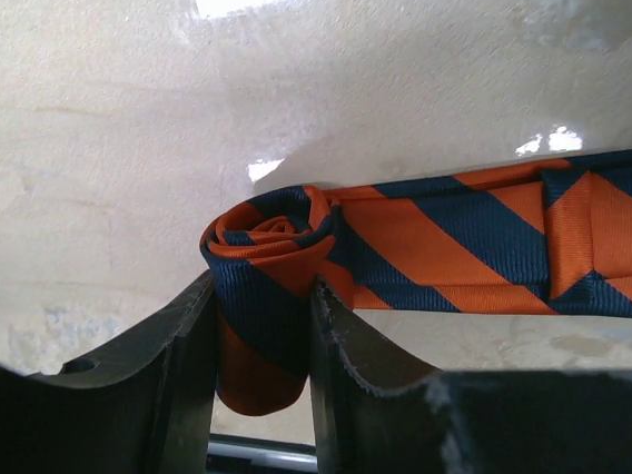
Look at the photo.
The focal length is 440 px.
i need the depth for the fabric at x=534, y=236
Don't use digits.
fourteen centimetres
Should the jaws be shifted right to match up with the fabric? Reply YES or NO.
YES
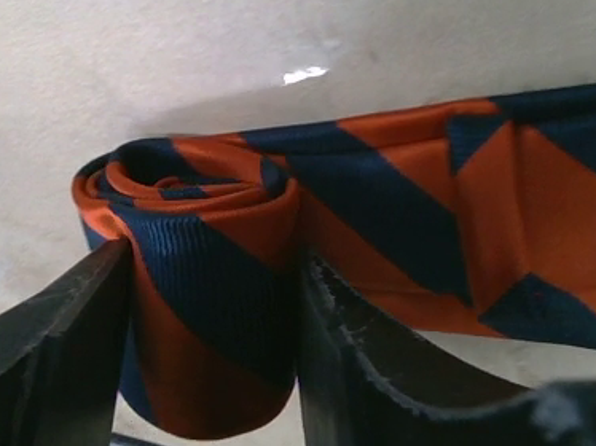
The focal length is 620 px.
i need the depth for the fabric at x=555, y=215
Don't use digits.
twelve centimetres
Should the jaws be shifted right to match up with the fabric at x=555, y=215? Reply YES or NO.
YES
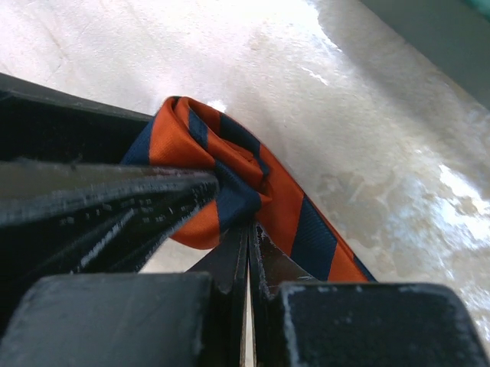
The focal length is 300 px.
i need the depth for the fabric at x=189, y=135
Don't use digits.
ten centimetres
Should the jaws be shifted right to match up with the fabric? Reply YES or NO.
NO
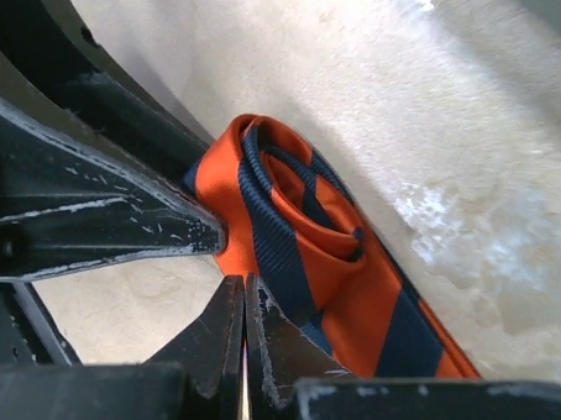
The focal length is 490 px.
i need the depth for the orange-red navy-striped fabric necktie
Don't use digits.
fourteen centimetres
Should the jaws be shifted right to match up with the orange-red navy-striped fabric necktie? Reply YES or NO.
YES
